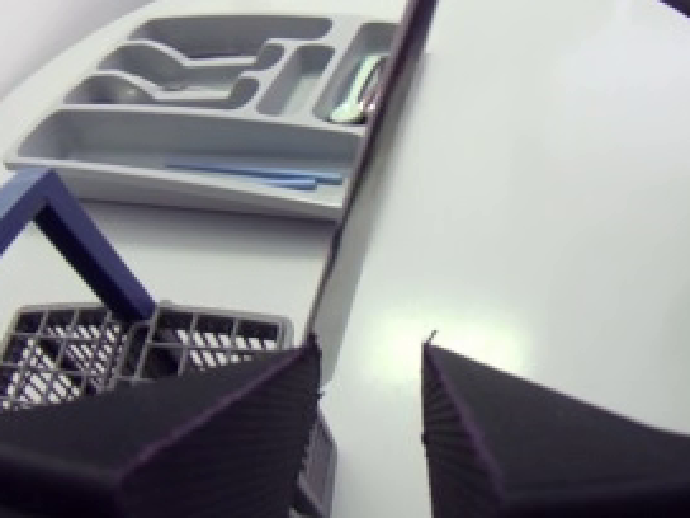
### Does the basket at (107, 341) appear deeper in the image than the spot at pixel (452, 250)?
nope

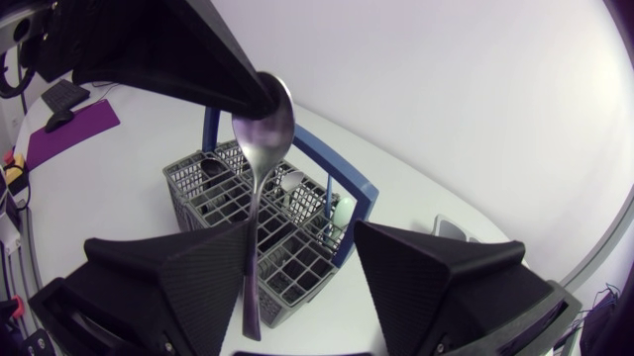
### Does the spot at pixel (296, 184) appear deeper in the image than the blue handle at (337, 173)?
yep

